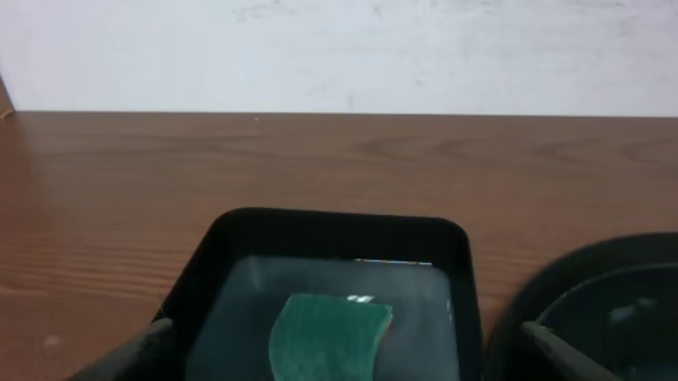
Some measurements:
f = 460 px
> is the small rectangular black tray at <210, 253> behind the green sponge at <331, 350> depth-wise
Yep.
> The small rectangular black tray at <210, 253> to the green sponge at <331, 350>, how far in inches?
4.9
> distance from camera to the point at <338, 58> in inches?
22.4
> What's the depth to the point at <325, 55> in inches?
22.4
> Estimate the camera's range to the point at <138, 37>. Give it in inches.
23.0
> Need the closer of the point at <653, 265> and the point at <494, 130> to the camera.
point at <653, 265>
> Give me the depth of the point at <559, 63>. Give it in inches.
21.7
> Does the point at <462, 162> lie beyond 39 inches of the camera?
Nope.
